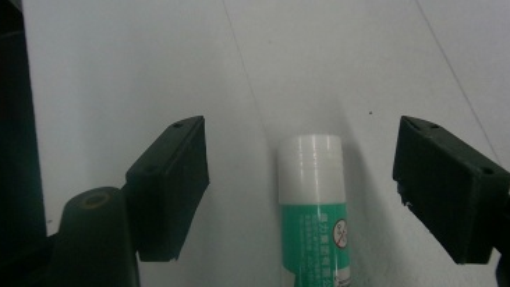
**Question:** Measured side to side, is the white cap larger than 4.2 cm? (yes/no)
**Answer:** No.

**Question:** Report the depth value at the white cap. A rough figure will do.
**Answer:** About 11 cm.

